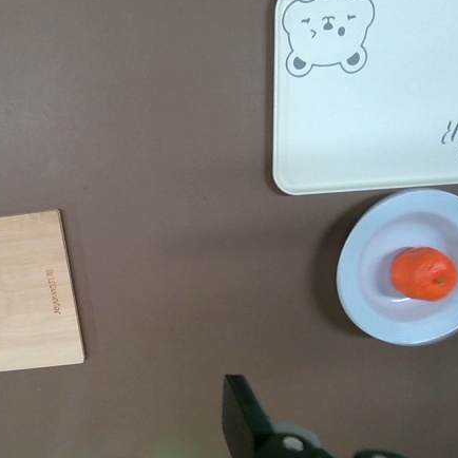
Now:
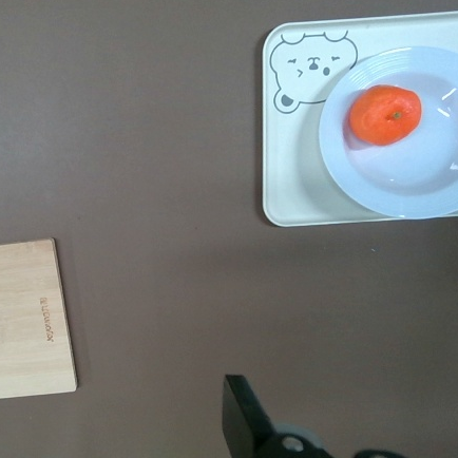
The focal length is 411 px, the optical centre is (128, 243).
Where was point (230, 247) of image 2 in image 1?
[239, 217]
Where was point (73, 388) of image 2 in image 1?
[81, 360]
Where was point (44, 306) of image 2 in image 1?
[51, 278]
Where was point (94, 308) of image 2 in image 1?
[101, 280]
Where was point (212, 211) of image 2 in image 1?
[221, 180]
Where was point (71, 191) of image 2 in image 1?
[76, 160]
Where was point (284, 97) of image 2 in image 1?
[296, 60]
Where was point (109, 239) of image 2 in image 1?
[115, 209]
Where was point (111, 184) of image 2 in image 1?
[117, 152]
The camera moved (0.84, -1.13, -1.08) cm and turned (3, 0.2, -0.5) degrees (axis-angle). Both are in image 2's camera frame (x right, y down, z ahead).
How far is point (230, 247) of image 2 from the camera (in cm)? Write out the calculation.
Match in image 1: (239, 217)
Lens distortion: small
Without the rotation = (239, 217) rotated by (-3, -0.2, 0.5) degrees = (237, 240)
Shift in x = 237 - 230 = 7 px, too small to triangulate
Estimated depth: about 59.0 cm
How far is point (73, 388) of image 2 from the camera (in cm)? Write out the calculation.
Match in image 1: (81, 360)
Lens distortion: small
Without the rotation = (81, 360) rotated by (-3, -0.2, 0.5) degrees = (78, 383)
Shift in x = 78 - 73 = 5 px, too small to triangulate
Estimated depth: about 62.2 cm
